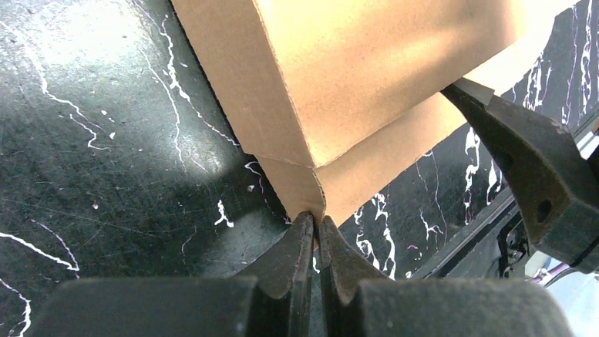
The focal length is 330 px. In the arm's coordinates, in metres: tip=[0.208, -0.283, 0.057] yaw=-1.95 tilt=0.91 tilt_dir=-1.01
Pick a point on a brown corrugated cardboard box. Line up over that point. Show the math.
Brown corrugated cardboard box: pixel (323, 62)
Where the gripper would land: (270, 202)
Error right in the picture ≈ -0.018 m (measured parallel to the ground, though from here the point appears right of the landing spot)
Error up in the picture ≈ 0.063 m
Picture right, in the arm's axes = (cos(yaw), sin(yaw)) = (cos(-1.95), sin(-1.95)) = (-0.370, -0.929)
Picture up, in the arm's axes = (-sin(yaw), cos(yaw)) = (0.929, -0.370)
Move = error right × picture right + error up × picture up = -0.018 × (-0.370, -0.929) + 0.063 × (0.929, -0.370) = (0.065, -0.007) m
Goal = tip + move = (0.208, -0.283) + (0.065, -0.007) = (0.273, -0.290) m
Length of the move = √(0.065² + (-0.007)²) = 0.065 m
Lined up before moving (within 0.02 m)? 0.065 ≥ 0.02, so no
